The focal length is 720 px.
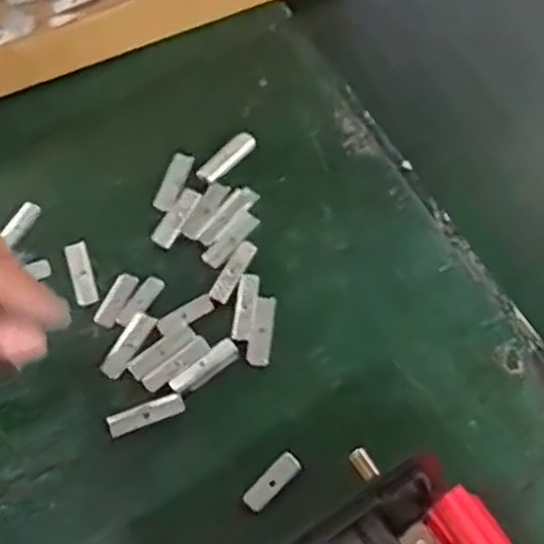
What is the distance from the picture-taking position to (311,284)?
1.023 feet

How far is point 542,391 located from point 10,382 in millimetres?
218

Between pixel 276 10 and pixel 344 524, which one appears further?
pixel 276 10

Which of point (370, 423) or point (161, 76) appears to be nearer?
point (370, 423)

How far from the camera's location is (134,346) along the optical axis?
0.31 metres

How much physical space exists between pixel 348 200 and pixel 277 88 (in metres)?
0.07

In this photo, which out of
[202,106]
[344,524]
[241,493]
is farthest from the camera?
[202,106]

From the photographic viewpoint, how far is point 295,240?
12.63 inches

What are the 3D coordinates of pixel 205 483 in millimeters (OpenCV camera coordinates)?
(-26, 83, 283)

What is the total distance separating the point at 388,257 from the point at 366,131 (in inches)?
2.73

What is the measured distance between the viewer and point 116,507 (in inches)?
11.06

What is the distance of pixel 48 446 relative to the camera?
0.960ft

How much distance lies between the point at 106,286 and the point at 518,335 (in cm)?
17.8

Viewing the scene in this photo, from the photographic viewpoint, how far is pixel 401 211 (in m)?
0.33

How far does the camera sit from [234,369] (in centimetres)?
30.0

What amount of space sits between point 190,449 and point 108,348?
0.06 metres

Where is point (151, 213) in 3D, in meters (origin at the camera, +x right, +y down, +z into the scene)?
(-0.055, -0.027, 0.333)

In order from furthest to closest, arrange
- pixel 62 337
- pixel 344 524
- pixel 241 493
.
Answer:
pixel 62 337 > pixel 241 493 > pixel 344 524

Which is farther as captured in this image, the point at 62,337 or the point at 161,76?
the point at 161,76

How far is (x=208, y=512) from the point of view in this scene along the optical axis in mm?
278

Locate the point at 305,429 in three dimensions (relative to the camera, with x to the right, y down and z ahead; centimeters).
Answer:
(1.3, 6.2, 28.7)

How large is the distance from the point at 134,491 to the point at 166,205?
126mm

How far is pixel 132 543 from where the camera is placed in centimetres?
27.5
